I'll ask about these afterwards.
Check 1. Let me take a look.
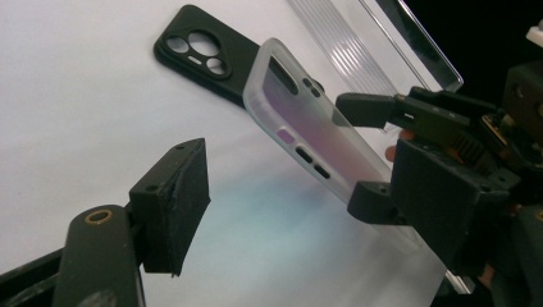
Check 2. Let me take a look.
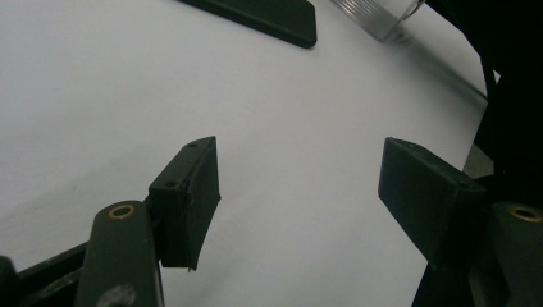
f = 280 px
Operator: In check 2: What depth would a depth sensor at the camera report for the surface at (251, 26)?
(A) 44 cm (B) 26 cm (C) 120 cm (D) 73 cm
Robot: B
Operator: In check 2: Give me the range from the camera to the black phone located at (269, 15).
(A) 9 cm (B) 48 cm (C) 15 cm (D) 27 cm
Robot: D
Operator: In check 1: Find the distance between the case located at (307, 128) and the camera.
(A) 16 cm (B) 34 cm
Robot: A
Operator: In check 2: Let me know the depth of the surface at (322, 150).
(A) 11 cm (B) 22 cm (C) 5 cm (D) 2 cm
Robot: B
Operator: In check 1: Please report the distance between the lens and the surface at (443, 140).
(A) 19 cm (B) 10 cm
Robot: A
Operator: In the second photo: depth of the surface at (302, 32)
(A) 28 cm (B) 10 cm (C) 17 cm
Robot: A
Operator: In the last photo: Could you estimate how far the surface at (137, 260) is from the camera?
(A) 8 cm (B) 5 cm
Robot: B
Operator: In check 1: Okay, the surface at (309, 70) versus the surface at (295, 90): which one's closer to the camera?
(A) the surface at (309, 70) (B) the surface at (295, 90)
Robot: B
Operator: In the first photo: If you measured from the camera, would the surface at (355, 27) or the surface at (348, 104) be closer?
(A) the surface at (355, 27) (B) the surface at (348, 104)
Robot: B
